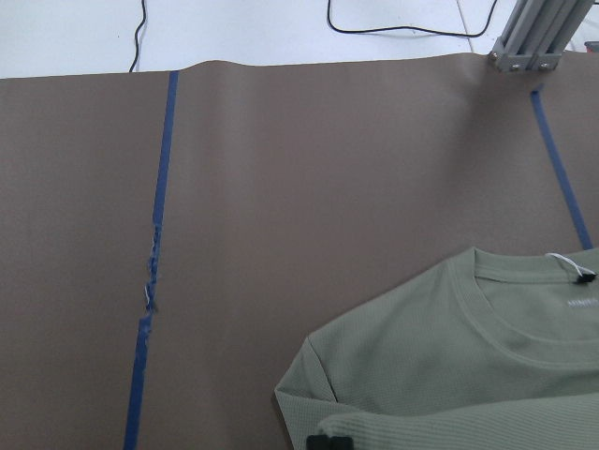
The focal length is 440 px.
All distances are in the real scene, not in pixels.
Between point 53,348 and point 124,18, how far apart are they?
0.550 metres

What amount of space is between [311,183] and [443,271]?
149mm

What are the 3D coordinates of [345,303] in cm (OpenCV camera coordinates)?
(4.0, 6.6, 37.9)

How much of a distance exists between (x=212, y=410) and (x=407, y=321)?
0.174m

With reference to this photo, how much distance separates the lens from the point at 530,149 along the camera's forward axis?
0.444m

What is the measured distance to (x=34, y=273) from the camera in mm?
397

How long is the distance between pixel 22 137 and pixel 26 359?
9.44 inches

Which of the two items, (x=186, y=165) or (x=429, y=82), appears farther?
(x=429, y=82)

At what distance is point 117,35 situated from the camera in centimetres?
67.7

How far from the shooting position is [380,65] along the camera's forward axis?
498mm

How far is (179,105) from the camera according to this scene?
0.478 m

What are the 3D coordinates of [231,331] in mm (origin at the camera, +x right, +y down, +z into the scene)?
(-58, 88, 369)

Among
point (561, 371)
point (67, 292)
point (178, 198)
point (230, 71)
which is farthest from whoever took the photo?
point (230, 71)

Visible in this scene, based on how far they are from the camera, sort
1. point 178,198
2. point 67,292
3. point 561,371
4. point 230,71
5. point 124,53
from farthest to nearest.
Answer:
point 124,53 → point 230,71 → point 178,198 → point 67,292 → point 561,371

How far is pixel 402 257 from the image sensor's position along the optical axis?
1.299ft

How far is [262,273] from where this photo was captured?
392 mm

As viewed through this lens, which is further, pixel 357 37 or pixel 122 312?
pixel 357 37

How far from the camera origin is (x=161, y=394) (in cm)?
34.9

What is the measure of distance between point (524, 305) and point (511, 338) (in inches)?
1.30

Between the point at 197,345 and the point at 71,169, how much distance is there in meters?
0.231

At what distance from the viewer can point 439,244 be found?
1.314ft

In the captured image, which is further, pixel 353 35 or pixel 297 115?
pixel 353 35

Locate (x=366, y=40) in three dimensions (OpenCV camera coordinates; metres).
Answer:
(0.101, -0.284, 0.662)
